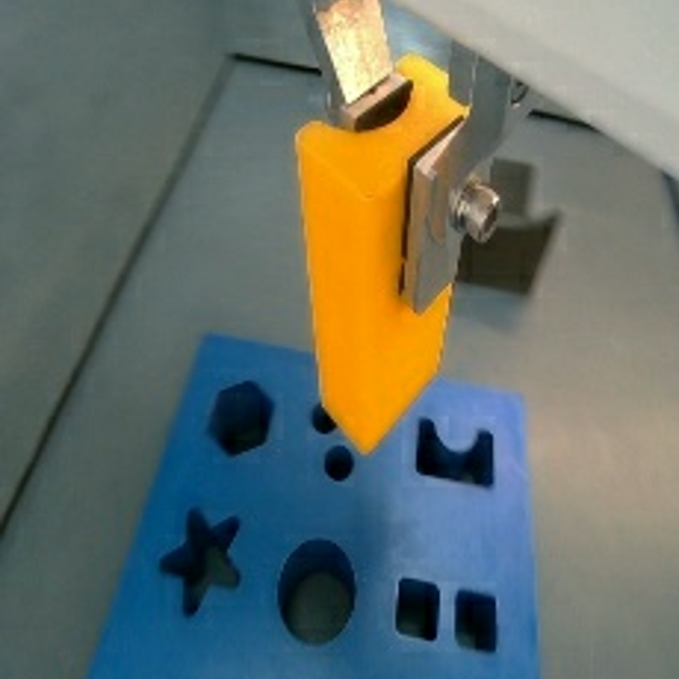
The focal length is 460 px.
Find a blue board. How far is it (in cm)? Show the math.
Pixel: (258, 509)
Edge pixels: (140, 529), (529, 529)
Size in pixels = 529 - 140 = 389 px
True size ~ 22.8 cm
Depth = focal length * true size / size in pixels = 460 * 22.8 / 389 = 27.0 cm
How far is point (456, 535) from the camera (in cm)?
27.3
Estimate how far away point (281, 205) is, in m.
0.467
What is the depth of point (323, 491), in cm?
28.0
